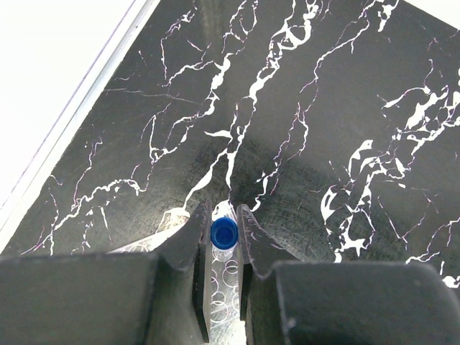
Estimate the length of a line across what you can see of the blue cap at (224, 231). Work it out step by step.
Actual span ≈ 1.6 cm
Endpoints: (224, 217), (224, 249)
Apparent span = 249 - 217 = 32 px
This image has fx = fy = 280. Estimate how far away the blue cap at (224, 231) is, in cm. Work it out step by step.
Distance from the camera = focal length * actual span / apparent span = 280 * 1.6 / 32 = 14.0 cm
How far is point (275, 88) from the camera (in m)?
0.241
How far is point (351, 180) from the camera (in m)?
0.234
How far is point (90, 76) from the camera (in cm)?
24.2
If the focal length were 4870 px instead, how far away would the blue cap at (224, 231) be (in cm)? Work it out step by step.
Distance from the camera = focal length * actual span / apparent span = 4870 * 1.6 / 32 = 243.5 cm
